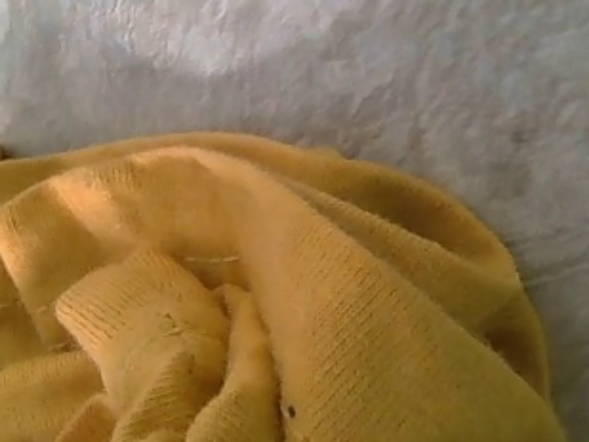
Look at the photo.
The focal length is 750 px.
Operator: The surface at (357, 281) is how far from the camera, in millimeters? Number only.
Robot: 67
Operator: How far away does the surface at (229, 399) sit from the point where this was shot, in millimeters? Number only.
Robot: 68
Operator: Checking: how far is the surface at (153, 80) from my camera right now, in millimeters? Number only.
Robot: 104
